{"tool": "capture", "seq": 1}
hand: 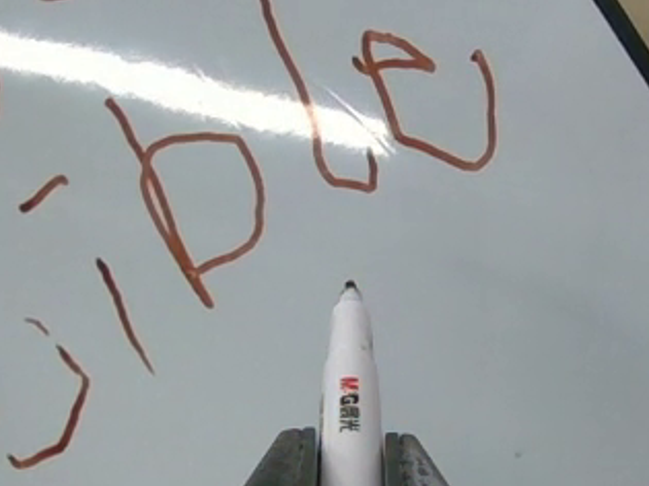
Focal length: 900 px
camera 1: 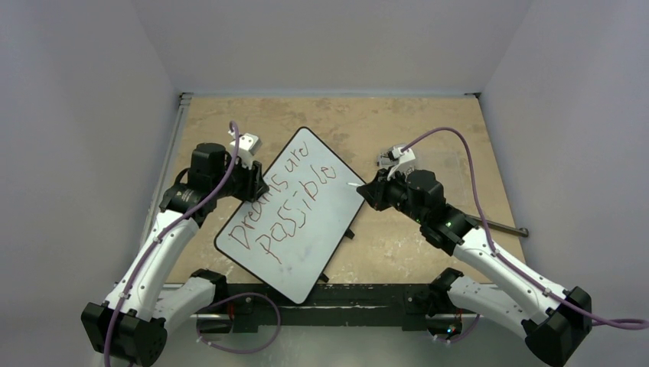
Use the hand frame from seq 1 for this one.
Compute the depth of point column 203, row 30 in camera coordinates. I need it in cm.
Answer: 28.2
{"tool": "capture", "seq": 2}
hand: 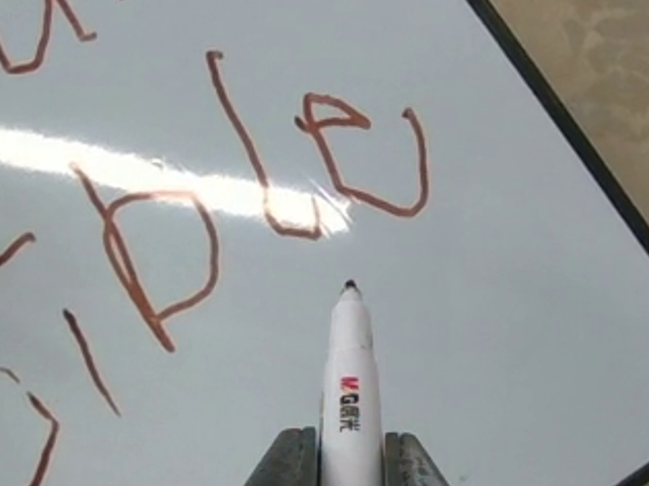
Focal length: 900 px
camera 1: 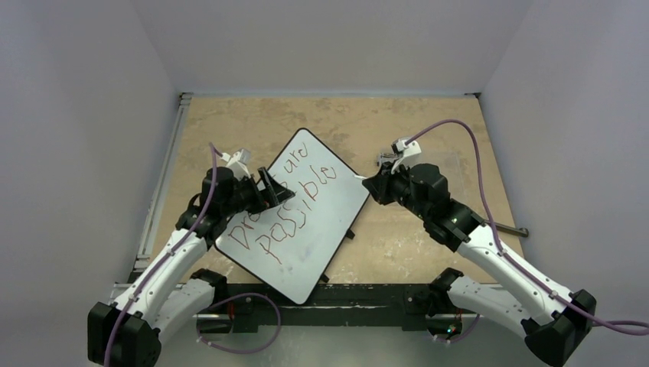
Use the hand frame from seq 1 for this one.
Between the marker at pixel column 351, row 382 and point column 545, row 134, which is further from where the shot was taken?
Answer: point column 545, row 134
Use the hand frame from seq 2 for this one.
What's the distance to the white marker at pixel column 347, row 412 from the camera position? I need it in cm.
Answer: 13.7
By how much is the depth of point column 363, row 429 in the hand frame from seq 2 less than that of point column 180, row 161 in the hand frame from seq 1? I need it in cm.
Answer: 15.5
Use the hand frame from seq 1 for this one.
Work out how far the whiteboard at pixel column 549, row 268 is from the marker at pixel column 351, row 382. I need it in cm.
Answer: 14.5
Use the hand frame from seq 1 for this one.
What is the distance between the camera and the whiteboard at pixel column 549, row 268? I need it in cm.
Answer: 27.5
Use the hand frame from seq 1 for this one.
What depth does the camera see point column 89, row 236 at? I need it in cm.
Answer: 29.4
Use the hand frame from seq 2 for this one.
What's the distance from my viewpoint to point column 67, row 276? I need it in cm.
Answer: 31.1
